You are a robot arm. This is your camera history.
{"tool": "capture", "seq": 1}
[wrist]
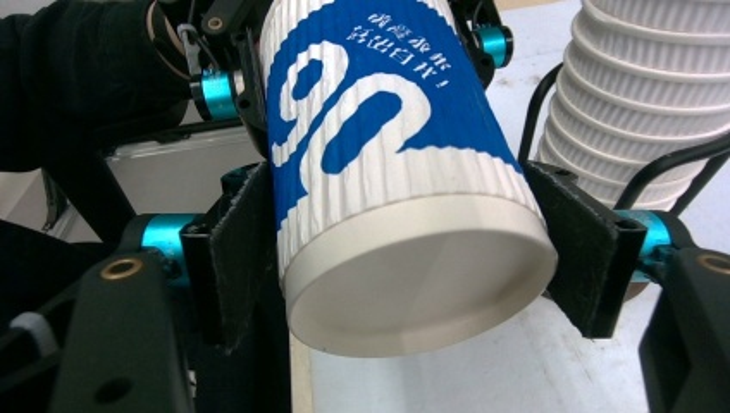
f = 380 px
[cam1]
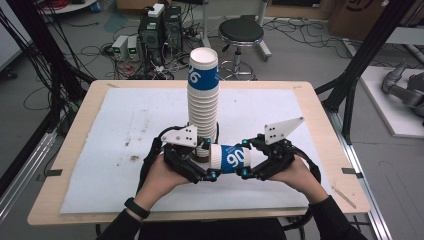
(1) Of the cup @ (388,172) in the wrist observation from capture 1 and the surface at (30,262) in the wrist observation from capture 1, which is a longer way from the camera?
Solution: the surface at (30,262) in the wrist observation from capture 1
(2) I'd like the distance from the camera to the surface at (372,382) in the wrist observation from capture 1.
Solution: 230 mm
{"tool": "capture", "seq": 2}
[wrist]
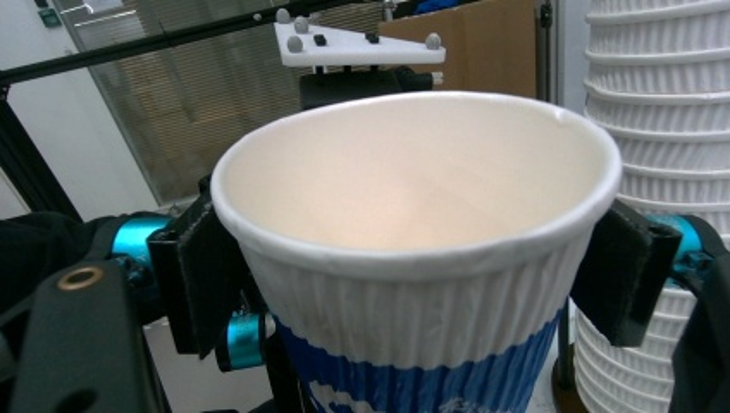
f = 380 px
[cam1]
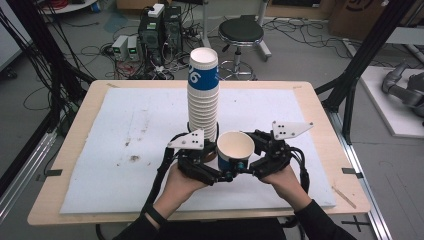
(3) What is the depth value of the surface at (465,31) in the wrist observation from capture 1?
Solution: 142 mm
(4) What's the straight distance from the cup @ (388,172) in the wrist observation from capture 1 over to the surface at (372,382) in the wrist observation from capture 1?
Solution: 198 mm
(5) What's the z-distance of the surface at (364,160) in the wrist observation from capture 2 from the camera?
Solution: 97 mm
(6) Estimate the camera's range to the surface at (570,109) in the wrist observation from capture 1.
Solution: 182 mm
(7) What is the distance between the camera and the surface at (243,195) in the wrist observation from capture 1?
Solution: 86 mm
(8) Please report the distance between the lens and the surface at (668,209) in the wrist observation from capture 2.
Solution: 152 mm
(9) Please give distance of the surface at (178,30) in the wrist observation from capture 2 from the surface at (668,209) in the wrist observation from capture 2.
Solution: 1280 mm
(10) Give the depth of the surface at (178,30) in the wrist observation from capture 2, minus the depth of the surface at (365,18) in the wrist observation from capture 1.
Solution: 1012 mm
